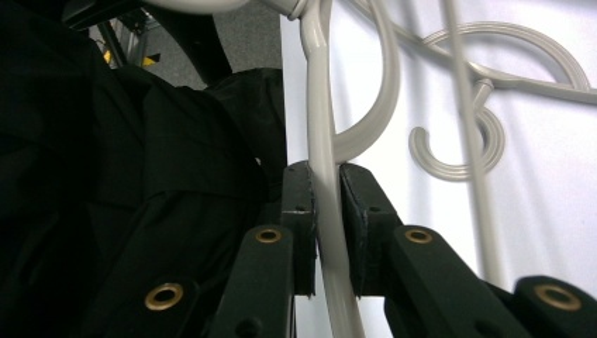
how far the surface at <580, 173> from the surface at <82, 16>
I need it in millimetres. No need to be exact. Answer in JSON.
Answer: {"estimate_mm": 572}
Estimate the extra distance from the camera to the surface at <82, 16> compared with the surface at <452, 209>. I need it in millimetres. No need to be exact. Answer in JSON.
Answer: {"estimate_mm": 199}
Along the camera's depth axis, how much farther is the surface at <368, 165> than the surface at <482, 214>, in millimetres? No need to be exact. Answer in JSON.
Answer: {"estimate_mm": 35}
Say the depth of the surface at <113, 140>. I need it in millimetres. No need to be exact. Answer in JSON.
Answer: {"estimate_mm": 341}
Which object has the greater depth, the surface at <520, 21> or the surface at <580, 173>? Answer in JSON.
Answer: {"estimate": "surface at <520, 21>"}
